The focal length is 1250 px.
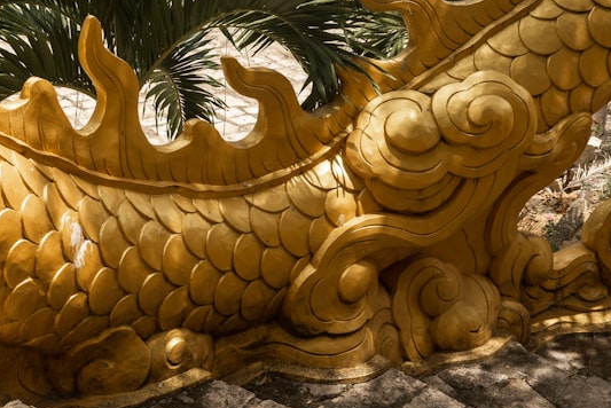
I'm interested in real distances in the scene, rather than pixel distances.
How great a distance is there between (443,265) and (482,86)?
0.68 metres

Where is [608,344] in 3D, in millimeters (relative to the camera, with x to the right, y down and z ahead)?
(1182, 549, 4899)

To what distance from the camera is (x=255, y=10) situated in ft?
14.6

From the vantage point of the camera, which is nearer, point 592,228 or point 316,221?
point 316,221

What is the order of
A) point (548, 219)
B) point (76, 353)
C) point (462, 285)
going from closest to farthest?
point (76, 353) < point (462, 285) < point (548, 219)

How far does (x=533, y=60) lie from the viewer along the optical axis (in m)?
4.39

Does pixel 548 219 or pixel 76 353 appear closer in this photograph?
pixel 76 353

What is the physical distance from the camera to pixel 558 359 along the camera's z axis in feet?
15.6

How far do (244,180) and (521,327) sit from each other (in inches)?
50.7

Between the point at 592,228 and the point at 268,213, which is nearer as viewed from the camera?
the point at 268,213

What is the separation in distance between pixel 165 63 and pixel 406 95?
1132 millimetres

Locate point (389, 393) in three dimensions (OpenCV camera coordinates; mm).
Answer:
(277, 628, 4139)

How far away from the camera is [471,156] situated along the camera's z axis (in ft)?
14.1

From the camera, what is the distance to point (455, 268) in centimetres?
459

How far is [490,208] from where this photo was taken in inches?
181

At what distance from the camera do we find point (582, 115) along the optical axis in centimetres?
454

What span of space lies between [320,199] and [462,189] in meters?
0.52

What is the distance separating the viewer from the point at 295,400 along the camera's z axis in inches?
163

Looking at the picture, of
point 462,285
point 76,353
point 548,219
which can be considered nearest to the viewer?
point 76,353

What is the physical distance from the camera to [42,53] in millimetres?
4642

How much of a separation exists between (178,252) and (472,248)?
124cm

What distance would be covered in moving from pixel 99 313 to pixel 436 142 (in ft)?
4.17

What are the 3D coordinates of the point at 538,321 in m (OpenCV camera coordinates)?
(0.92, 0.46, 4.93)
